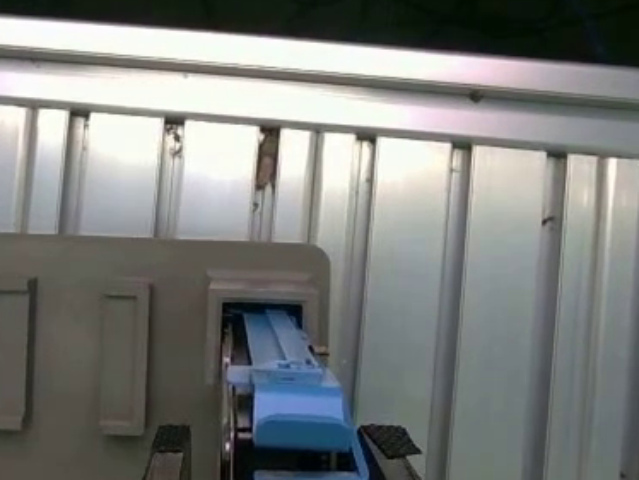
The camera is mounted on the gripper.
Give the depth of the grey slotted rack at pixel (72, 265) relative to the camera. I need it in mm. Return JSON. -> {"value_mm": 262}
What's the z-distance of the disk at pixel (301, 444) from the camera, in mm? Return JSON. -> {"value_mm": 128}
How far is the point at (286, 231) from where the picture was taken, in mm? Return JSON. -> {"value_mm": 282}
i need the depth for the point at (612, 304)
I need it in mm. Return JSON. -> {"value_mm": 301}
distance from the grey slotted rack at pixel (72, 265) to the point at (286, 231), in mm? Return JSON. -> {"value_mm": 88}
